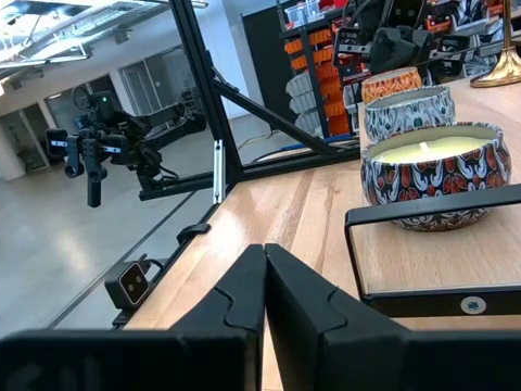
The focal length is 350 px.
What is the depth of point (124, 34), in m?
5.466
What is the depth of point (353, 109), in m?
2.397
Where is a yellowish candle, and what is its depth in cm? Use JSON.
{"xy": [430, 147], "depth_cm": 16.8}
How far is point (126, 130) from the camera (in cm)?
87.5
